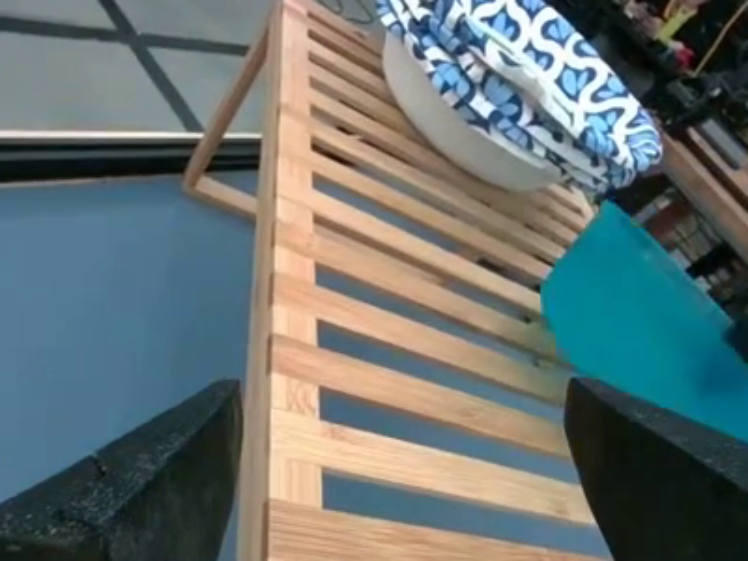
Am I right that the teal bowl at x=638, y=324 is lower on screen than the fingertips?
No.
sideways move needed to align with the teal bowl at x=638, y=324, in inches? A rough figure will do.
From here, 4 in to the right.
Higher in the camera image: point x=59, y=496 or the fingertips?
In the camera image, the fingertips appear higher than point x=59, y=496.
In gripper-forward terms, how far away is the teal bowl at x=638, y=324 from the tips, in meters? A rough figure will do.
0.13 m along the approach axis.
